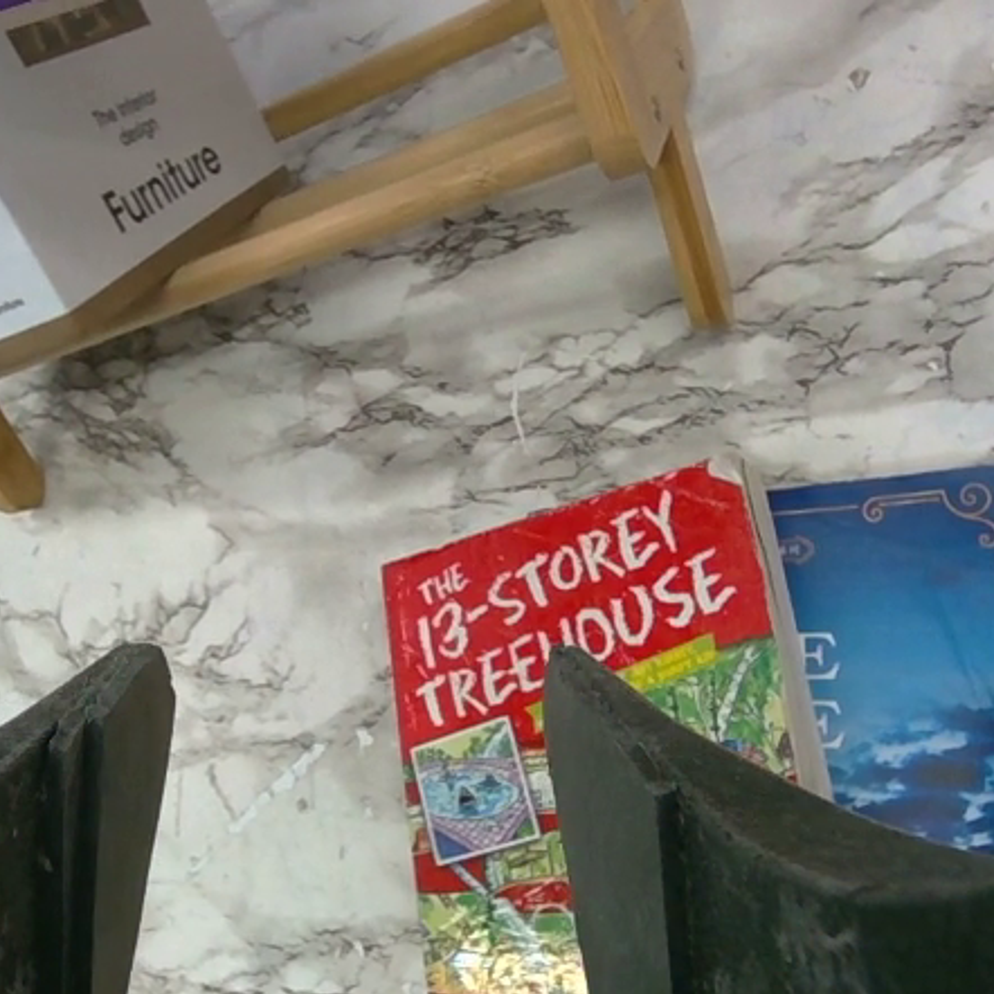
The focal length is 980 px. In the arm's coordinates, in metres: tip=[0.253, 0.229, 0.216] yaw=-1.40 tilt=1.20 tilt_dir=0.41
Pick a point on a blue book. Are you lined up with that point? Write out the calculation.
Blue book: at (909, 561)
Where the gripper would land if it went straight down: (696, 740)
Error right in the picture: about 0.069 m
Error up in the picture: about 0.043 m
Picture right, in the arm's axes = (cos(yaw), sin(yaw)) = (cos(-1.40), sin(-1.40)) = (0.170, -0.985)
Picture up, in the arm's axes = (-sin(yaw), cos(yaw)) = (0.985, 0.170)
Move = error right * picture right + error up * picture up = 0.069 * (0.170, -0.985) + 0.043 * (0.985, 0.170) = (0.054, -0.061) m
Goal = tip + move = (0.253, 0.229) + (0.054, -0.061) = (0.307, 0.168) m
Distance to move = sqrt(0.054^2 + (-0.061)^2) = 0.081 m
Lined up (within 0.02 m)? 0.081 >= 0.02, so no
